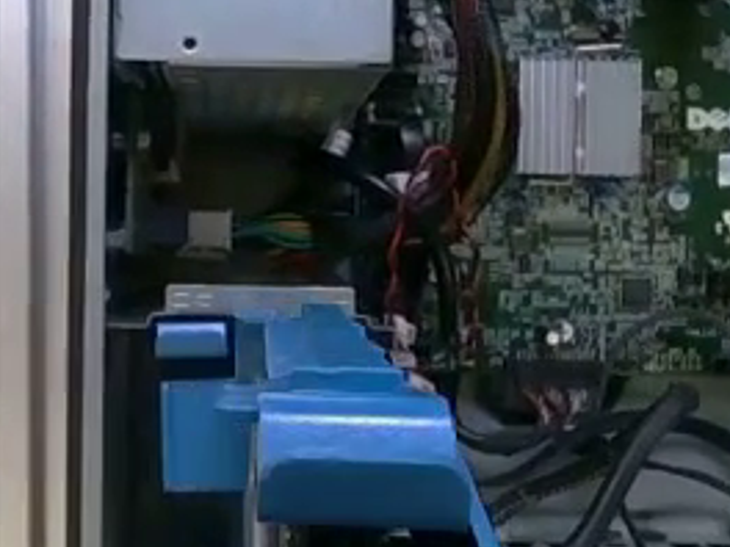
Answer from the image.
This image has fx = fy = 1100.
How far into the scene is the disk at pixel (x=371, y=512), counting from the camera? (in millimetres) Leave out the unit.
101

Quick one: how much further out is the spot at pixel (x=421, y=255) than the spot at pixel (x=156, y=407)? (in millimetres) Leave out the unit.
91

What's the depth of the spot at pixel (x=89, y=341) in this frame? (in millimetres) Leave out the unit.
236

What is the distance between the camera and the spot at pixel (x=692, y=59)? (in millimetres) Leave out the unit.
409

Where along the depth axis is the spot at pixel (x=695, y=529), counting from the camera? (in millimetres) Leave out the unit.
424

Say the depth of the spot at pixel (x=471, y=122). (in millimetres) Leave out the unit.
335

Give the depth of the spot at pixel (x=388, y=156) relative to the camera. (in millimetres) Leave out the unit.
373

